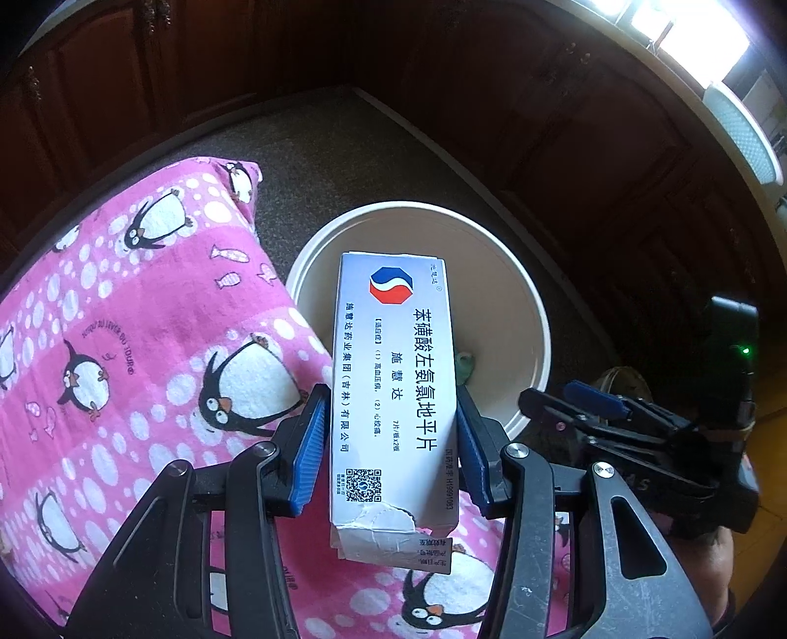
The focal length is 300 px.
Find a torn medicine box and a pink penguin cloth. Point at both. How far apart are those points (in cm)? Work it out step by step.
Torn medicine box: pixel (394, 471), depth ≈ 9.4 cm
Pink penguin cloth: pixel (154, 340), depth ≈ 12.9 cm
Offset across the image ≈ 13.6 cm
Depth offset = 12.9 - 9.4 = 3.5 cm
Distance = sqrt(offset across the image^2 + depth offset^2) = sqrt(13.6^2 + 3.5^2) = 14.0 cm
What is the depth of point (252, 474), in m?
0.065
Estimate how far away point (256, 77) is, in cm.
76.7
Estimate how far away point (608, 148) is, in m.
0.531
